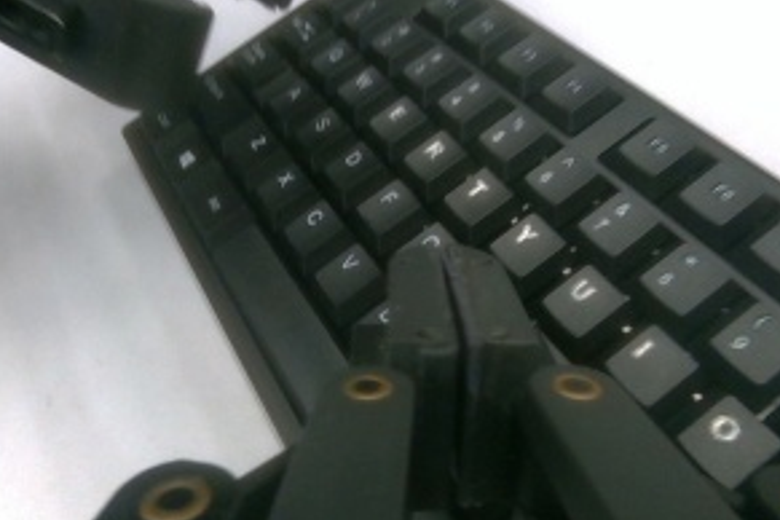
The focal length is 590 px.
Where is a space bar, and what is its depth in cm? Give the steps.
Location: (304, 357)
Edges: (253, 335), (309, 303)
Apparent span = √((309 − 253)² + (335 − 303)²) = 64 px
Real span ≈ 1.7 cm
Distance = focal length × real span / apparent span = 590 × 1.7 / 64 = 15.7 cm
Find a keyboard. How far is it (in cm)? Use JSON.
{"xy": [406, 124], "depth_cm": 16.8}
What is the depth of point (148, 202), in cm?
20.7
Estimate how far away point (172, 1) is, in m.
0.100
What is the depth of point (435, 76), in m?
0.174
